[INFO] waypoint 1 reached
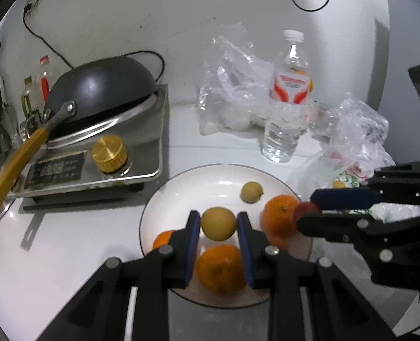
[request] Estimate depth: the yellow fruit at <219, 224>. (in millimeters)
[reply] 110
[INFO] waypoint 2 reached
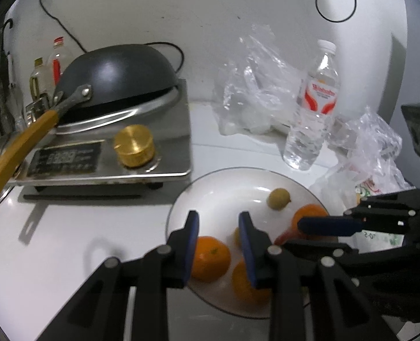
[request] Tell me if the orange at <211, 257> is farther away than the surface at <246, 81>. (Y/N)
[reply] N.
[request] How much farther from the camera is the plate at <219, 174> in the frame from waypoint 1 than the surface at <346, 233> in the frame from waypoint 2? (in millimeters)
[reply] 126
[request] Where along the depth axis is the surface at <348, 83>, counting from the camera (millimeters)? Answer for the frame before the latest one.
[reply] 559
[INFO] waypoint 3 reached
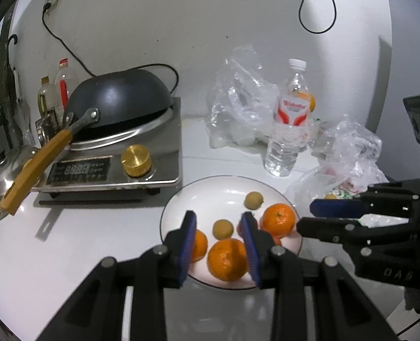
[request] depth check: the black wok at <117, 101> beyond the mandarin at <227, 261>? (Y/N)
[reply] Y.
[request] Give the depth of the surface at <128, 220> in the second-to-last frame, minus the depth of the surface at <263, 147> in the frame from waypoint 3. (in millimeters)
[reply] -243
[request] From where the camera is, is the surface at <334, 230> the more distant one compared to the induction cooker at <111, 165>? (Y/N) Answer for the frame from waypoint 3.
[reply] N.
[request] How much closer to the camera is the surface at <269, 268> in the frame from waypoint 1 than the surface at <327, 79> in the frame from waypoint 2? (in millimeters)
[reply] 122
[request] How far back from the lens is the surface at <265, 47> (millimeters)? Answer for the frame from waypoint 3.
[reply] 488
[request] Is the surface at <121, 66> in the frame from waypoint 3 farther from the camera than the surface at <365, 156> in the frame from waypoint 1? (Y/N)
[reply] Y.
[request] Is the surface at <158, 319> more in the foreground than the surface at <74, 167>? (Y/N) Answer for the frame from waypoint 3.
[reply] Y.
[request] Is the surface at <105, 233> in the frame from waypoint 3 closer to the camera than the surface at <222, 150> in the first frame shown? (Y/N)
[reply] Y.
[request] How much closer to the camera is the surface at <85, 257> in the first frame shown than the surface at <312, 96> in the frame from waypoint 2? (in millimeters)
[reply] 58
